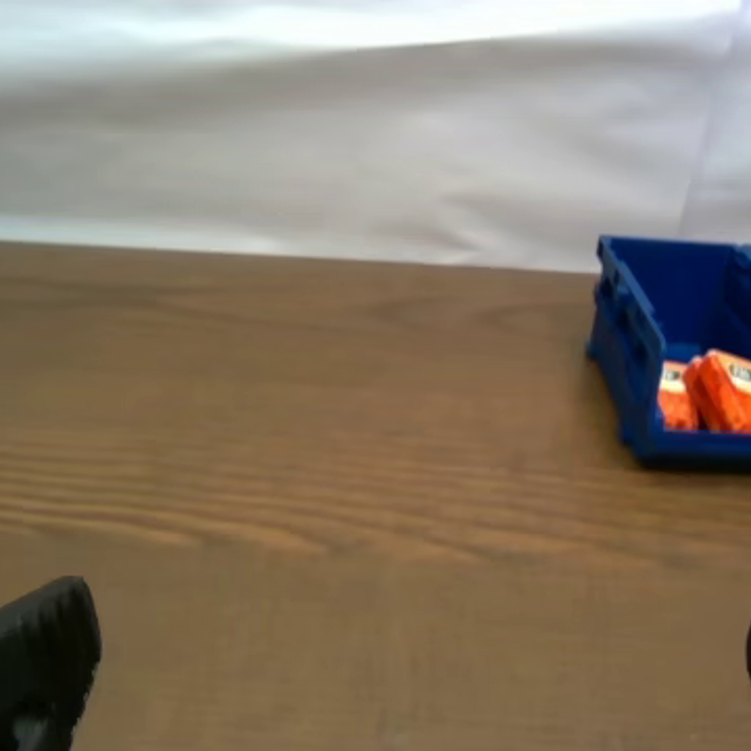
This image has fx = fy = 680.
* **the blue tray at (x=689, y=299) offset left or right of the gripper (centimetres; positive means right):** +17.2
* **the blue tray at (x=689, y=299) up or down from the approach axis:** down
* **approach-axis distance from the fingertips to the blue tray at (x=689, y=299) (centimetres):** 39.0
